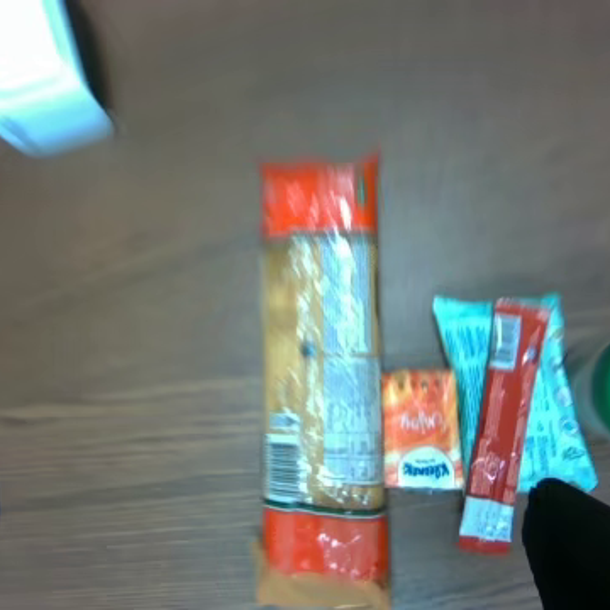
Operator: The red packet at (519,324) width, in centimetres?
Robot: ~2.6 centimetres
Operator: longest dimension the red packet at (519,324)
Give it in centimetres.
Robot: ~15.6 centimetres
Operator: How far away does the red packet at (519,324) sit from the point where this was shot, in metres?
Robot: ~0.341 metres
